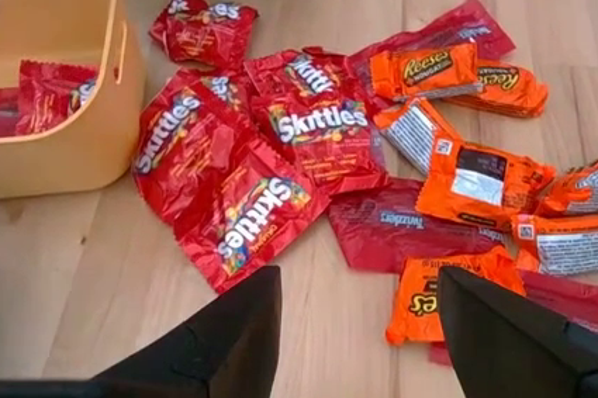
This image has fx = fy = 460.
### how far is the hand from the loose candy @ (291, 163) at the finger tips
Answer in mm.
177 mm

